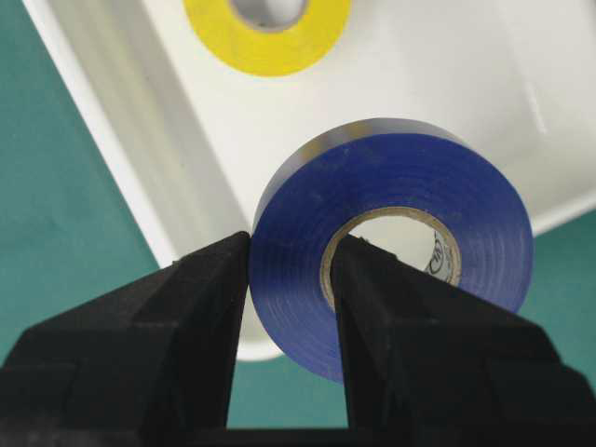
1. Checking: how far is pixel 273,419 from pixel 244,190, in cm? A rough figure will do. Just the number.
13
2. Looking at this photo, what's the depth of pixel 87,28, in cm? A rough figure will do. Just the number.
25
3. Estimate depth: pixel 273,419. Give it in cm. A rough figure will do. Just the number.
33
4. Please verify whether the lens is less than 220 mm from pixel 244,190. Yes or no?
No
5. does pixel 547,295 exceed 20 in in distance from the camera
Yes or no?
No
